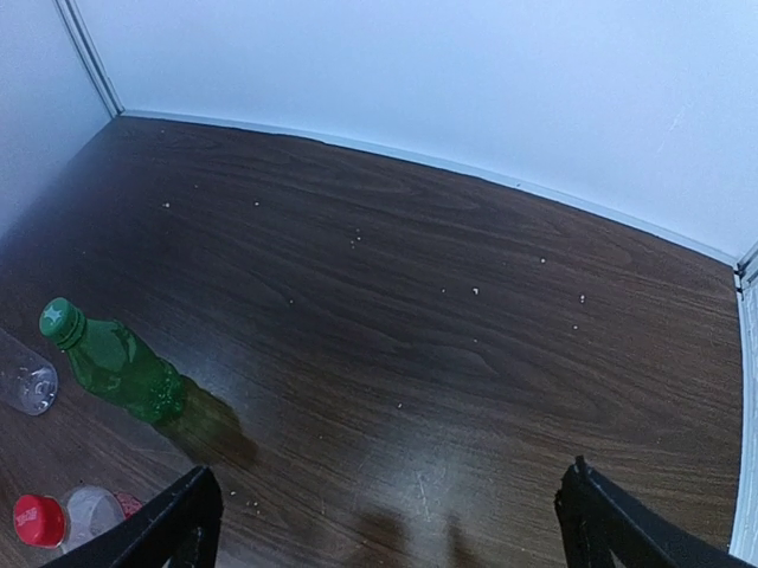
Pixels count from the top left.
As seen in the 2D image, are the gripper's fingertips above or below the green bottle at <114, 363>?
In the 2D image, the gripper's fingertips are below the green bottle at <114, 363>.

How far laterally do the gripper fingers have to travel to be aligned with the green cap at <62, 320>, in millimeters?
For the green cap at <62, 320>: 211 millimeters left.

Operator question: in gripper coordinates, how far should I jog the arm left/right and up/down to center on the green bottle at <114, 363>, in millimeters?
Shift 197 millimeters left and 63 millimeters down.

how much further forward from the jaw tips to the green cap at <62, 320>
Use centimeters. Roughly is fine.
Roughly 11 centimeters ahead of the tips.

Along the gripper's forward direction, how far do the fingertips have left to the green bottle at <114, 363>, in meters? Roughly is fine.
0.13 meters or so.

